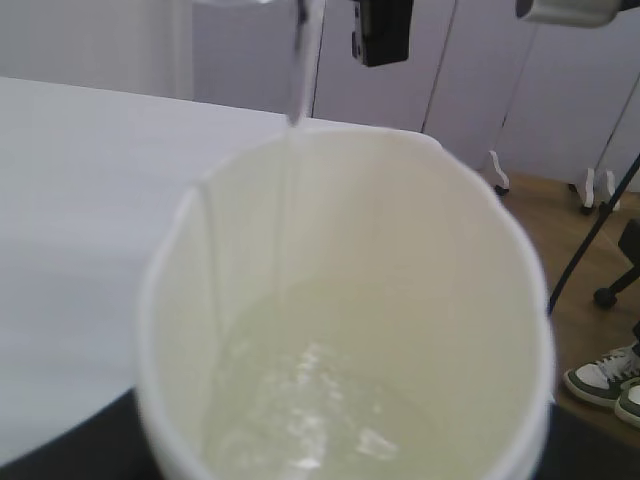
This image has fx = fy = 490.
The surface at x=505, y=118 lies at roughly 152.6 centimeters from the camera.
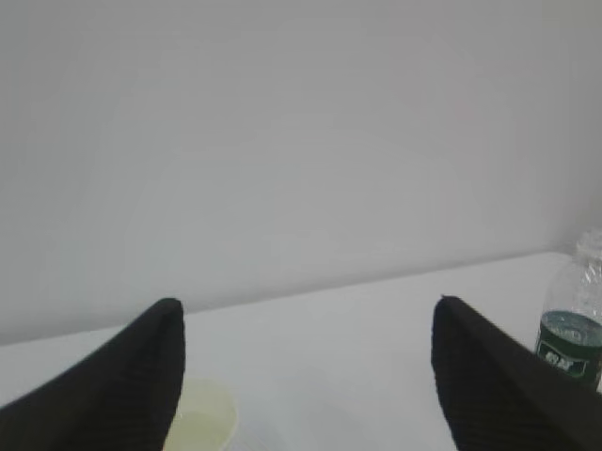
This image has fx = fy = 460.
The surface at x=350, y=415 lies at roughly 36.9 centimeters from the camera.
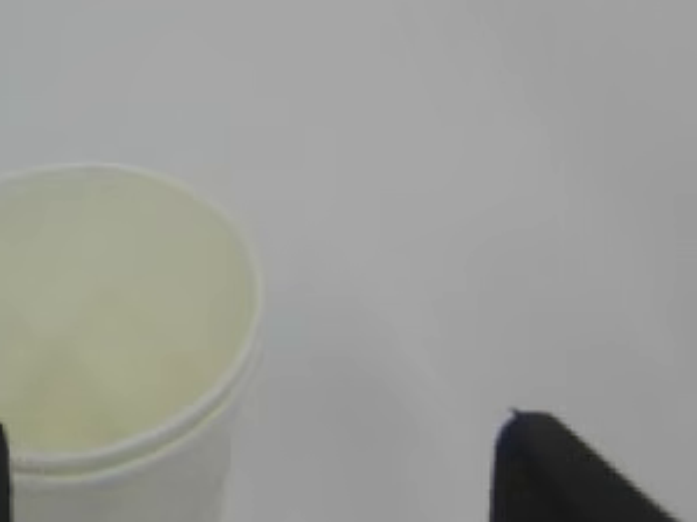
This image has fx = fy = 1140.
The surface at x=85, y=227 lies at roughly 21.9 centimeters from the camera.
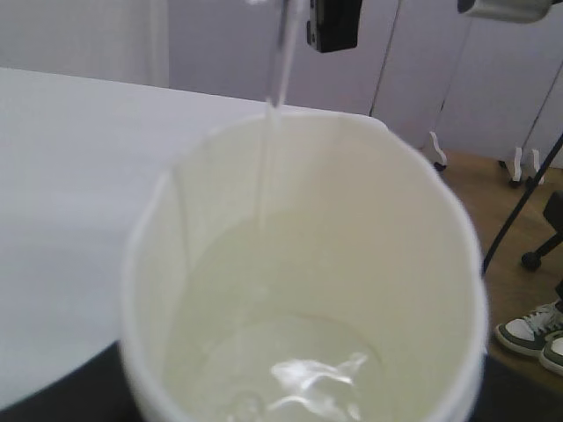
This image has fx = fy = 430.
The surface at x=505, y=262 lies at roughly 126.3 centimeters from the camera.
